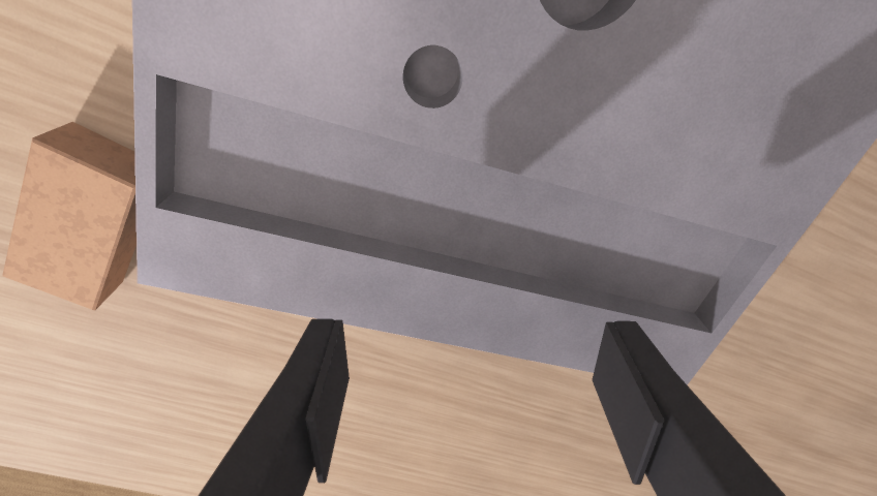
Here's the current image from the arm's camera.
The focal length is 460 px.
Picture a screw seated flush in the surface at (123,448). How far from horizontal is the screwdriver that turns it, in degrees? 90
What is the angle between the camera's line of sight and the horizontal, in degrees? 60
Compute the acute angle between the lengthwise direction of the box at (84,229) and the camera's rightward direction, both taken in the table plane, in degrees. 58
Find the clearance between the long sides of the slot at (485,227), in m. 0.04
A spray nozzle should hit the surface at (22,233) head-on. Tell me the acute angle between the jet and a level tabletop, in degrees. 90
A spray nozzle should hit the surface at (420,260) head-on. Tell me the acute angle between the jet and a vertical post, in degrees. 90
